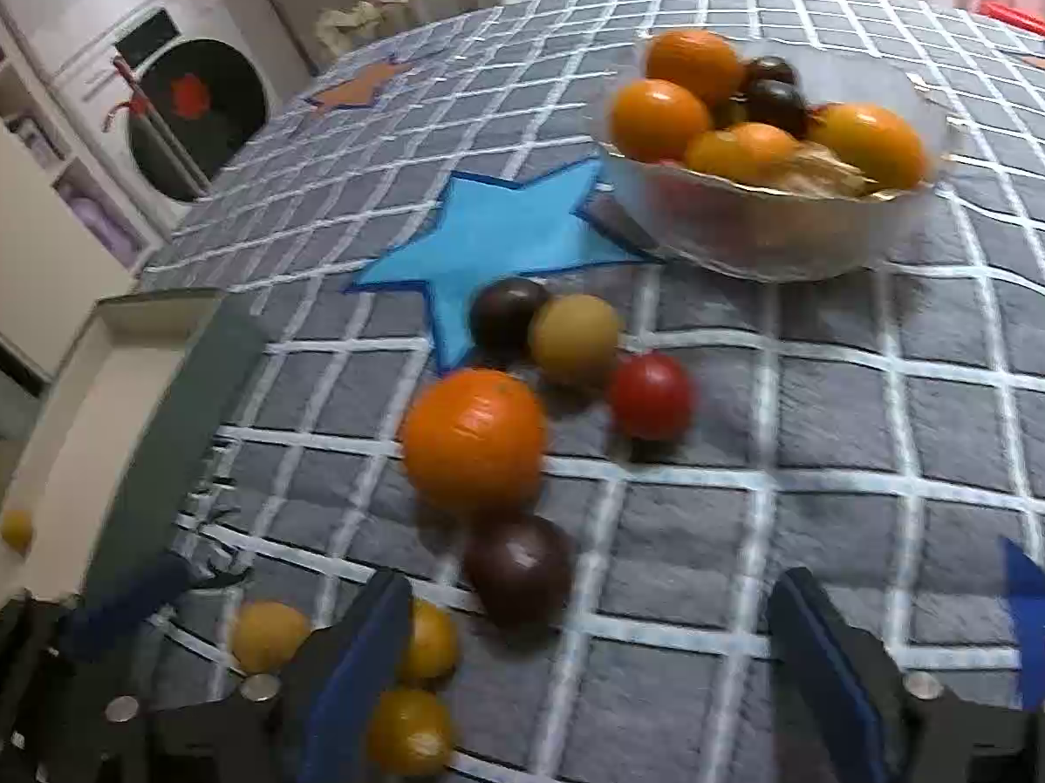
Q: Splitting the picture with one vertical line so the small yellow fruit at (266, 633) and the small orange fruit at (474, 428) land on different sides, which side gets the small orange fruit at (474, 428): right or left?
A: right
Q: To crop this photo so the small orange fruit at (474, 428) stays in but the small yellow fruit at (266, 633) is cut off, which side should I trim from, right or left?
A: left
